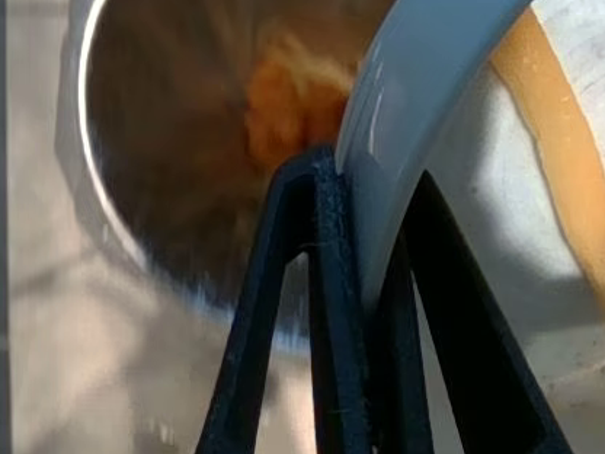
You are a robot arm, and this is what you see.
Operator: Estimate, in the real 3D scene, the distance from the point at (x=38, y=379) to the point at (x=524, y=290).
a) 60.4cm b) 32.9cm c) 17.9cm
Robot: a)
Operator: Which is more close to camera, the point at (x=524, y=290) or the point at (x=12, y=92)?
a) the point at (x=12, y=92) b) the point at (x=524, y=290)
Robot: b)
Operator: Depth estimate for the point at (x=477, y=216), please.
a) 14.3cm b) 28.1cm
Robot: a)
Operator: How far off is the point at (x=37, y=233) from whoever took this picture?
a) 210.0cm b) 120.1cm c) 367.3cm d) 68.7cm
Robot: d)
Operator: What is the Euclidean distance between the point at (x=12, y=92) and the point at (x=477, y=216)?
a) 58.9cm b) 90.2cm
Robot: a)
